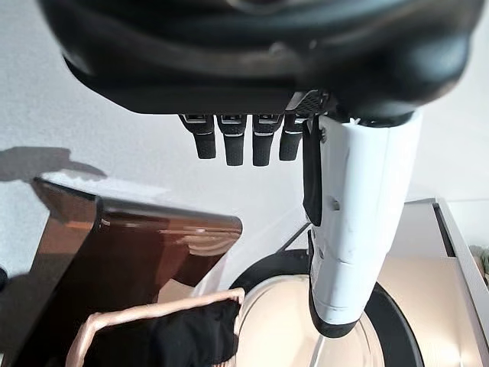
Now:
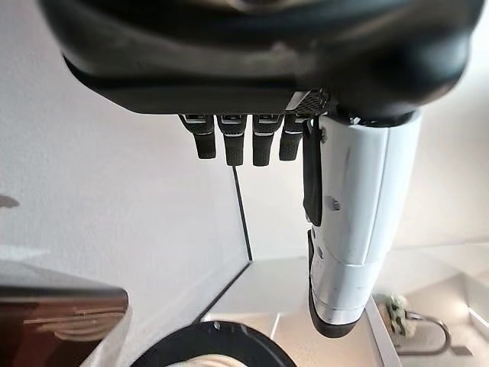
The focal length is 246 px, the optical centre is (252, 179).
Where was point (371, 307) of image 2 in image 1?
[462, 254]
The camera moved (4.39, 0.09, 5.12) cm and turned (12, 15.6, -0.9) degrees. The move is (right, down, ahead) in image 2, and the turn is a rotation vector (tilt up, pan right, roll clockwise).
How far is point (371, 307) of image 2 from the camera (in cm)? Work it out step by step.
Match in image 1: (462, 254)
Lens distortion: small
Without the rotation = (462, 254) rotated by (-12, -15.6, 0.9) degrees = (376, 299)
Shift in y = 299 − 307 = -8 px, too small to triangulate
Depth ≈ 80.6 cm
